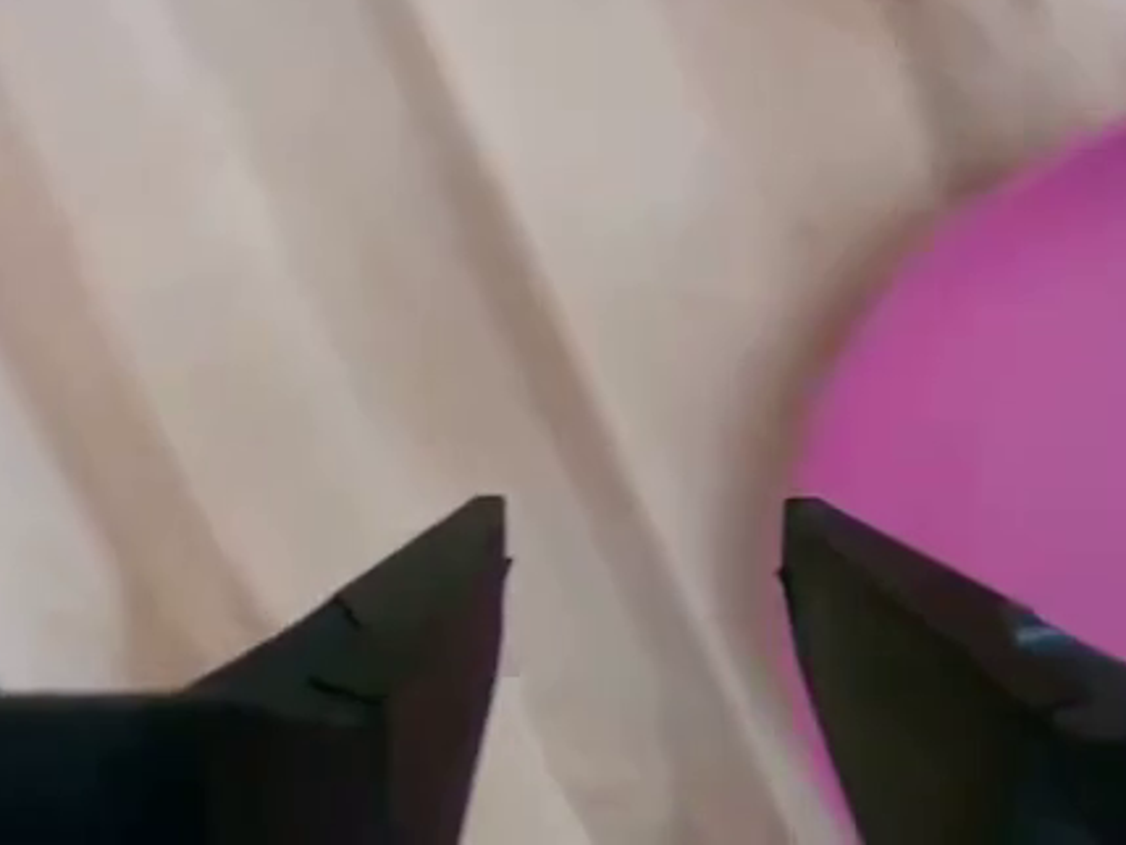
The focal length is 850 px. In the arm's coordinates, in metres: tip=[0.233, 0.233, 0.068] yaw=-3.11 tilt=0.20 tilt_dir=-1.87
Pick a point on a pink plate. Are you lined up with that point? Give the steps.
Pink plate: at (1106, 423)
Spot straight below the gripper: (594, 407)
Gap right in the picture ≈ 0.115 m
Gap up in the picture ≈ -0.006 m
Picture right, in the arm's axes = (cos(yaw), sin(yaw)) = (cos(-3.11), sin(-3.11)) = (-1.000, -0.032)
Picture up, in the arm's axes = (-sin(yaw), cos(yaw)) = (0.032, -1.000)
Move = gap right × picture right + gap up × picture up = 0.115 × (-1.000, -0.032) + (-0.006) × (0.032, -1.000) = (-0.115, 0.002) m
Target = tip + move = (0.233, 0.233) + (-0.115, 0.002) = (0.118, 0.235) m
Length of the move = √((-0.115)² + 0.002²) = 0.115 m
Lined up (within 0.02 m)? 0.115 ≥ 0.02, so no
